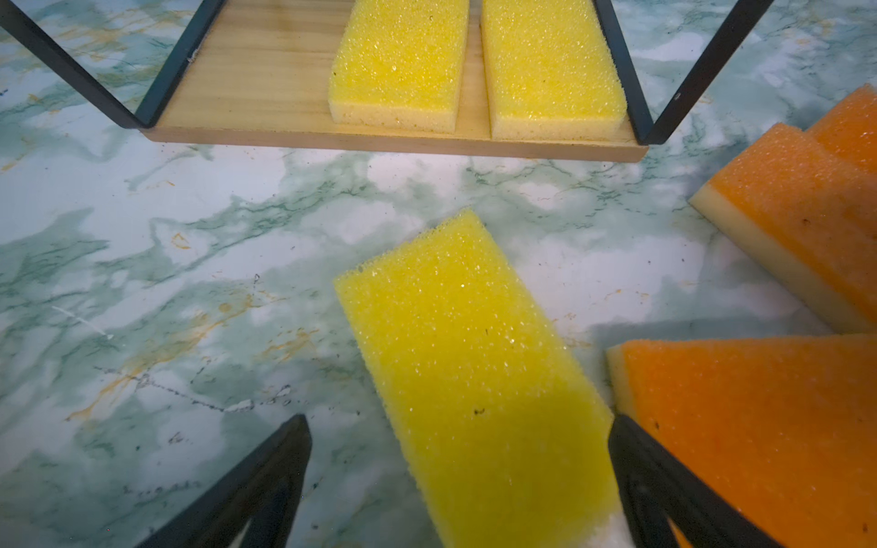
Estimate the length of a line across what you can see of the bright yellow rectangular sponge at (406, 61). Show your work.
Physical size: about 6.9 cm
Edge pixels: (337, 55), (462, 67)
Size in pixels = sqrt((462 - 337)^2 + (67 - 55)^2) = 126 px
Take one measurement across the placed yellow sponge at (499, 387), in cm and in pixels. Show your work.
Physical size: about 6.8 cm
Edge pixels: (395, 433), (572, 355)
Size in pixels = sqrt((572 - 395)^2 + (433 - 355)^2) = 193 px
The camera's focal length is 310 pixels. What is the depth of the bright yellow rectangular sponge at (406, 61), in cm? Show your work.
Distance from the camera = focal length * physical size / size in pixels = 310 * 6.9 / 126 = 17.0 cm
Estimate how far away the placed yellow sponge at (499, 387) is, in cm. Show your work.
Distance from the camera = focal length * physical size / size in pixels = 310 * 6.8 / 193 = 10.9 cm
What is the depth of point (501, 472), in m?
0.100
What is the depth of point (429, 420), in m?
0.106
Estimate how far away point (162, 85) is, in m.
0.180
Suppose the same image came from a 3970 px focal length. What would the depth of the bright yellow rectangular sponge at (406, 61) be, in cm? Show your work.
Distance from the camera = focal length * physical size / size in pixels = 3970 * 6.9 / 126 = 217.4 cm
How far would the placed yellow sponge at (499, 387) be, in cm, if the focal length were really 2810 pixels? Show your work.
Distance from the camera = focal length * physical size / size in pixels = 2810 * 6.8 / 193 = 99.0 cm
